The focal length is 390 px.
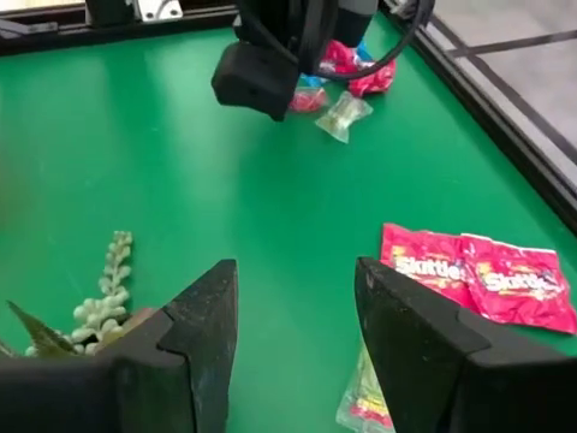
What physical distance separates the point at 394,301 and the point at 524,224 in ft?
1.114

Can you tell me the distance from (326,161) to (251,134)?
0.081 meters

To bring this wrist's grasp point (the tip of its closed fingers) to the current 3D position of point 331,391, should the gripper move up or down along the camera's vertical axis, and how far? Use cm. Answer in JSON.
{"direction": "down", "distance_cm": 10.0}

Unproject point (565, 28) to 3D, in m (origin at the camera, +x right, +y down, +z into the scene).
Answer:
(1.515, -1.033, 2.252)

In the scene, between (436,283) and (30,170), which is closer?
(436,283)

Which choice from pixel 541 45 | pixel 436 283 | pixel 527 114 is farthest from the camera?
pixel 541 45

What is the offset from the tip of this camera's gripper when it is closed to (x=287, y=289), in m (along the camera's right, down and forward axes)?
(-0.003, 0.038, 0.194)

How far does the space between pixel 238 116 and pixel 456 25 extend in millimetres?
2217

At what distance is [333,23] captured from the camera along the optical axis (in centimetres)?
29.8

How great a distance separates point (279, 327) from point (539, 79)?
217.4 cm

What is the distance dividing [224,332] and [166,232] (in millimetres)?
252

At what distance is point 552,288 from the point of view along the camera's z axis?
0.318m

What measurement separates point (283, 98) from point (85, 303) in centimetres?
19.7

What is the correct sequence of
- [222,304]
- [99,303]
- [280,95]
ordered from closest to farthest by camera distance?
[222,304] → [99,303] → [280,95]

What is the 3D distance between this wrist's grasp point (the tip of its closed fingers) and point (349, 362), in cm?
19.2

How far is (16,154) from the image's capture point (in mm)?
355

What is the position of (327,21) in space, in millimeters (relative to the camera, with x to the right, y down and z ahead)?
(28, -144, 288)

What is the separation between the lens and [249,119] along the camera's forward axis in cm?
40.9

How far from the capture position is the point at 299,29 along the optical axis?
1.013ft

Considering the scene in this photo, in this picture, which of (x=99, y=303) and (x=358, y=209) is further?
(x=358, y=209)

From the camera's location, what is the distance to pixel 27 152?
14.08 inches

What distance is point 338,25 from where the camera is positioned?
0.314 m

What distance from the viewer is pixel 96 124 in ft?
1.268

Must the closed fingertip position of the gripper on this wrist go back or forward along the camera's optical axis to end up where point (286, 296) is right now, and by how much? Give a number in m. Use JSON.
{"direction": "forward", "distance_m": 0.191}

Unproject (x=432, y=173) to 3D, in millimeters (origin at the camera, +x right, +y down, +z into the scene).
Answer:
(137, -41, 388)

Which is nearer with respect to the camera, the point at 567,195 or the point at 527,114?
the point at 567,195

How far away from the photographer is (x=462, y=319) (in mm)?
72
